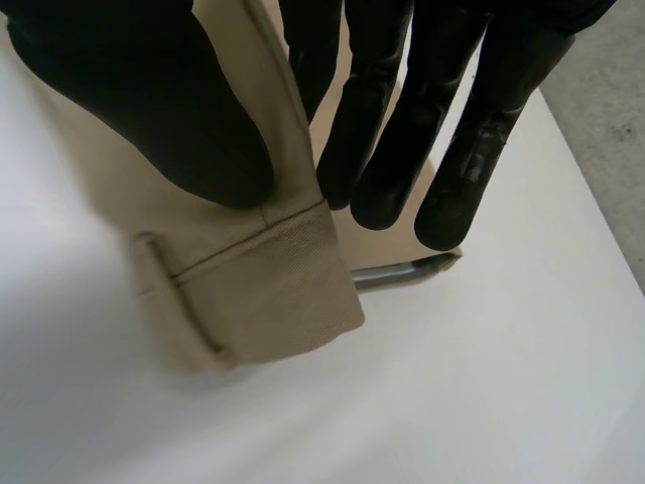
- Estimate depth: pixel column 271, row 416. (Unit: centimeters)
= 23.2
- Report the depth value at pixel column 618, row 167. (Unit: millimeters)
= 601
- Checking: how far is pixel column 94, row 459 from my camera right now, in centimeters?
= 18.3
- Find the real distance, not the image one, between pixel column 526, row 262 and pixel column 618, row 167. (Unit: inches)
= 12.2
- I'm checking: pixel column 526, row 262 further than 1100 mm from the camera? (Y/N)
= N.
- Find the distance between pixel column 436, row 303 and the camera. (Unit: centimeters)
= 33.9
